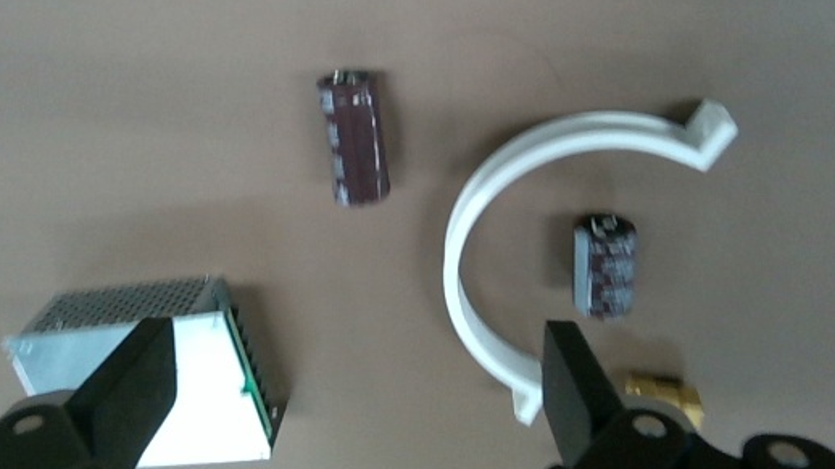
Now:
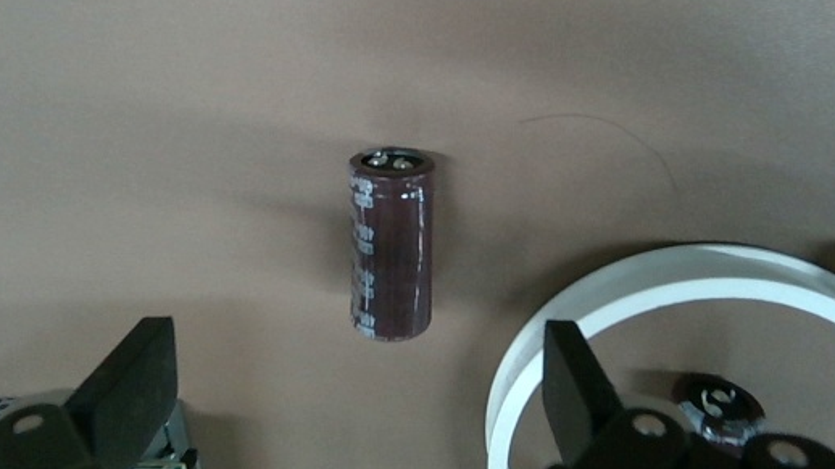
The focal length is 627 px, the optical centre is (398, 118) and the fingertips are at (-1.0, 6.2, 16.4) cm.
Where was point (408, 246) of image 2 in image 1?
[364, 138]
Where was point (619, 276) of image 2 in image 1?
[525, 142]
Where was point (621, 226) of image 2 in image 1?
[521, 107]
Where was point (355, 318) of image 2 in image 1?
[335, 194]
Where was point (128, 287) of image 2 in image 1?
[172, 197]
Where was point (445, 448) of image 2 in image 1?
[419, 285]
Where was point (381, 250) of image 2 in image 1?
[345, 143]
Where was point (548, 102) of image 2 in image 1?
[455, 24]
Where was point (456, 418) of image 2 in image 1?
[424, 262]
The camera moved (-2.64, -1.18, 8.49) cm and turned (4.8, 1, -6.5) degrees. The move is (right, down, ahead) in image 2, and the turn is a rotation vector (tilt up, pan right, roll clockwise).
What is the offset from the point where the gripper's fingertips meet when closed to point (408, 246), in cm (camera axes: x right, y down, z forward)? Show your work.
In image 1: (364, 138)
Lens distortion: small
Corrected for the turn = (364, 138) rotated by (-4.8, -1, 6.5) degrees = (348, 186)
Shift in x = 348 - 408 = -60 px
Pixels from centre = 348 - 398 = -50 px
Depth = (focal length · move right - pixels from centre · move ahead) / shift = (627 · (-2.64) - (-50) · 8.49) / (-60) = (-1655.28 - (-424.5)) / (-60) = -1230.78 / (-60) = 20.5 cm
Right of the camera = (x - centre x) · depth / focal length = (408 - 398) · 20.5 / 627 = 0.3 cm
Down from the camera = (y - centre y) · depth / focal length = (246 - 118) · 20.5 / 627 = 4.2 cm
Offset = (right, down, depth) - fingertips = (0.3, 4.2, 20.5) - (-1.0, 6.2, 16.4) = (1.3, -2.0, 4.1) cm
If I closed now, would that point be between the fingertips? no
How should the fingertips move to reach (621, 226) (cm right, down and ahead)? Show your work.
In image 1: (521, 107)
Lens distortion: small
Corrected for the turn = (521, 107) rotated by (-4.8, -1, 6.5) degrees = (508, 173)
Shift in x = 508 - 621 = -113 px
Pixels from centre = 508 - 398 = 110 px
Depth = (focal length · move right - pixels from centre · move ahead) / shift = (627 · (-2.64) - 110 · 8.49) / (-113) = (-1655.28 - 933.9) / (-113) = -2589.18 / (-113) = 22.9 cm
Right of the camera = (x - centre x) · depth / focal length = (621 - 398) · 22.9 / 627 = 8.1 cm
Down from the camera = (y - centre y) · depth / focal length = (226 - 118) · 22.9 / 627 = 3.9 cm
Offset = (right, down, depth) - fingertips = (8.1, 3.9, 22.9) - (-1.0, 6.2, 16.4) = (9.1, -2.3, 6.5) cm
If I closed now, would that point be between the fingertips? no
